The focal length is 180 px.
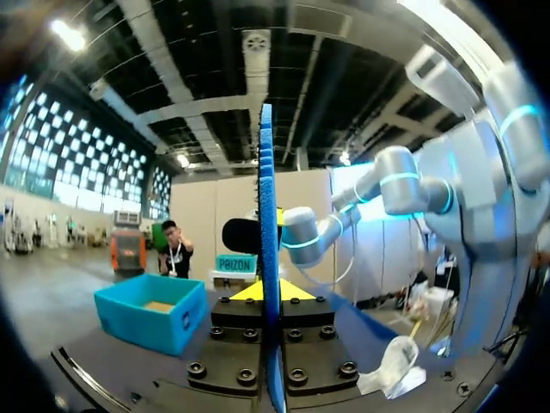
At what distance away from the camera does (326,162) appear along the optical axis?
25.079 ft

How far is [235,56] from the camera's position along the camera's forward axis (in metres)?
3.234

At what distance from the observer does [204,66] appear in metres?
3.437

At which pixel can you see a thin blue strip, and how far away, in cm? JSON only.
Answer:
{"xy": [267, 215], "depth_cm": 8.5}

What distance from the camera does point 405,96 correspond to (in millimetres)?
3546

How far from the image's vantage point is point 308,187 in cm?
224.9

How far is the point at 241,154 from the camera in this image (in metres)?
7.613

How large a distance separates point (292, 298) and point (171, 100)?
20.683 feet

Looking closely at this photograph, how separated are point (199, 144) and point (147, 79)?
3.663 metres

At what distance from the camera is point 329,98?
4.699 metres

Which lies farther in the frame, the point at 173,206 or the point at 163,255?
the point at 173,206

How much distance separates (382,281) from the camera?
2122mm

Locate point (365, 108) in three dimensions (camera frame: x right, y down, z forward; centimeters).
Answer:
(309.9, -342.1, 483.6)

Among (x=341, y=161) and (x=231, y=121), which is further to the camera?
(x=341, y=161)

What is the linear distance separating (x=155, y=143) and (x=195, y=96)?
3194mm

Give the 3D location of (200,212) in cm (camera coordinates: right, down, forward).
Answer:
(-105.8, 1.9, 249.7)

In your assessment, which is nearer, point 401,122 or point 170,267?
point 170,267

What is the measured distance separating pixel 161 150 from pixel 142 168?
1208mm
